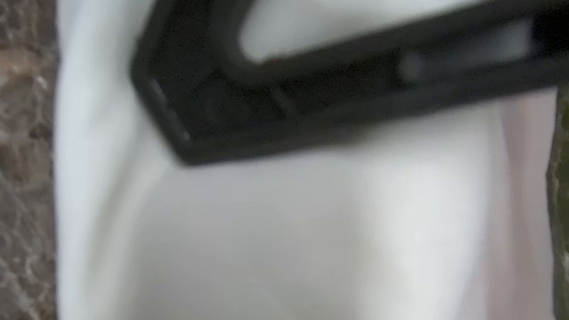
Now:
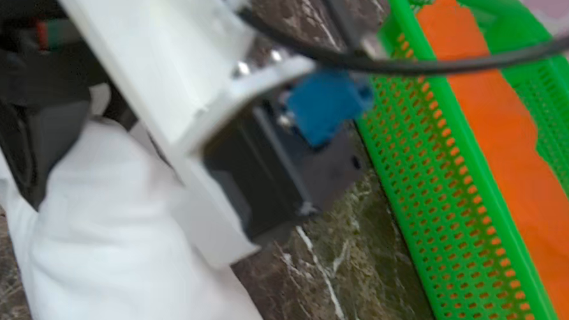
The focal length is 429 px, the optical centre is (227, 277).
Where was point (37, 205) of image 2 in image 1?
moved
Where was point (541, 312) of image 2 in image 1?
out of view
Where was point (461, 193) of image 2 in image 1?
out of view
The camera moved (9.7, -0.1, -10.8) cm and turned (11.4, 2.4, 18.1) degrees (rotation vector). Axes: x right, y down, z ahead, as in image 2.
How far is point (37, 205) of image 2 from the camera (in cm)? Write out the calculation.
In image 1: it moved, so can't triangulate
Estimated depth ≈ 18.2 cm
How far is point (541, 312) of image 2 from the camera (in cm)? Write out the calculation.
In image 1: out of view, so can't triangulate
Estimated depth ≈ 25.7 cm
